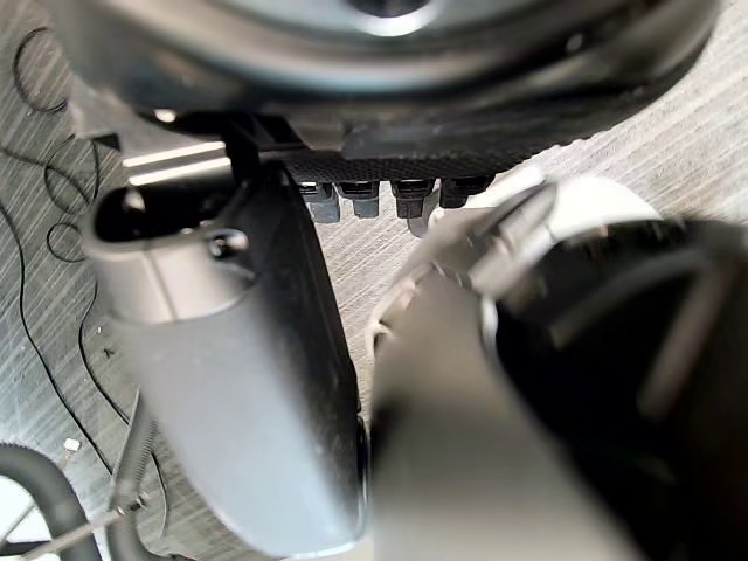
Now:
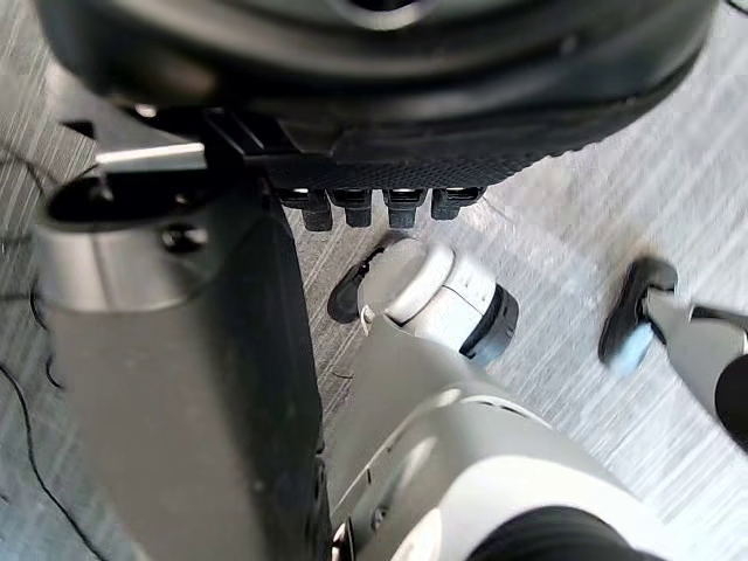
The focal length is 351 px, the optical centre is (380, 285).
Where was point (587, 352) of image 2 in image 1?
hidden
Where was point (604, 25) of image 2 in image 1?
on the gripper
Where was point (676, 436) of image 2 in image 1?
hidden
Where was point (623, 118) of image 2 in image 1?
on the gripper
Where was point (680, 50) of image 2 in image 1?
on the gripper
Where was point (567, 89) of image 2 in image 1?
on the gripper
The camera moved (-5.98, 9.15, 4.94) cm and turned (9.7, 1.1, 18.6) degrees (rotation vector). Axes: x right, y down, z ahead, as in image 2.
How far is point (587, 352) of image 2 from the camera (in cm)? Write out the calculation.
Same point in image 1: hidden, so can't triangulate
Depth by eye ≈ 60.4 cm
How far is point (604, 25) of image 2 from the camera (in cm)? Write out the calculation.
Same point in image 1: it moves with the camera, so can't triangulate
Depth by eye ≈ 3.9 cm
